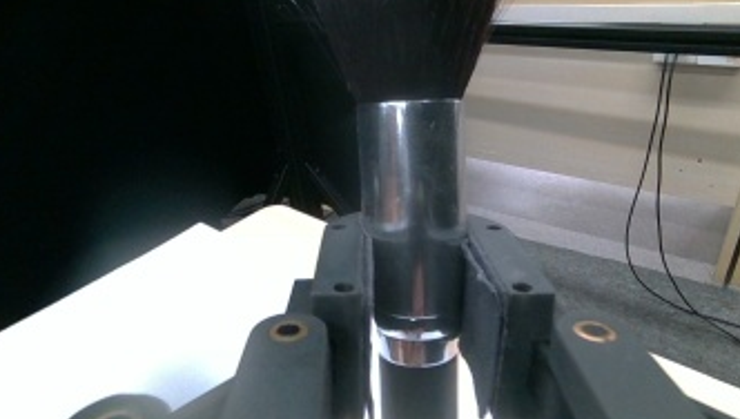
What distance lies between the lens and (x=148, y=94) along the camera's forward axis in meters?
1.137

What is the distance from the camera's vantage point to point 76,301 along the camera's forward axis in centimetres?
45.5

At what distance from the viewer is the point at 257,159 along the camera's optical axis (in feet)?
4.694

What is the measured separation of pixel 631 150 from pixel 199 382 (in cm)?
123.7

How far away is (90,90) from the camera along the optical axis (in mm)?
1036

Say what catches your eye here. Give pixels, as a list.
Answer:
- makeup brush (411, 181)

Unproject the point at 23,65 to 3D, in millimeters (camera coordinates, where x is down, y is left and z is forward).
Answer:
(-278, 671, 938)

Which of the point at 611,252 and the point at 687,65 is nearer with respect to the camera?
the point at 687,65

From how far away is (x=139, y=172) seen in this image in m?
1.141

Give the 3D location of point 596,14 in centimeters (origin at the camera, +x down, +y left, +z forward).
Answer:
(-36.9, -42.9, 92.4)

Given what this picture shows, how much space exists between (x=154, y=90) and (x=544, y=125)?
1.027 meters

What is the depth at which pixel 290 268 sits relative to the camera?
1.499ft

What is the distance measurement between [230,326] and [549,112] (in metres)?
1.187

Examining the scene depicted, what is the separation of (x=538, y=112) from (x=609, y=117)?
190 mm

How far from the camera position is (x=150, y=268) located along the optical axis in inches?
19.20

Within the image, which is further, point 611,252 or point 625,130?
point 611,252

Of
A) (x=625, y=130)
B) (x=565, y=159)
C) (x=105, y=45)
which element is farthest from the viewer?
(x=565, y=159)

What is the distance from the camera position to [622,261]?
4.714ft
